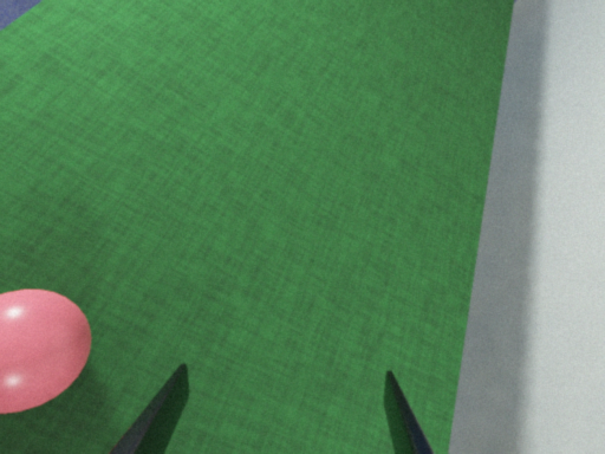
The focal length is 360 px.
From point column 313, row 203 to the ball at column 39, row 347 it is 24.2 centimetres.
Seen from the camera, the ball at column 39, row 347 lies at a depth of 18.6 centimetres.
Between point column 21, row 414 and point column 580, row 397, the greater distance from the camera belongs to point column 580, row 397.
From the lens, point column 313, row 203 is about 35.8 centimetres away.
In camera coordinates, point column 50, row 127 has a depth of 28.8 centimetres.
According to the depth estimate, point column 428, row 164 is 44.1 centimetres from the camera.
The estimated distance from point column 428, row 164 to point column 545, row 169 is 35.6 centimetres.
